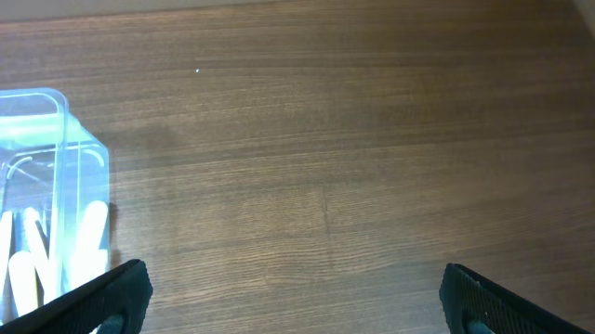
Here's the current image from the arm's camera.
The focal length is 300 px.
the container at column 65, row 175 left or right of hand	left
sensor-to-container distance	24.7 cm
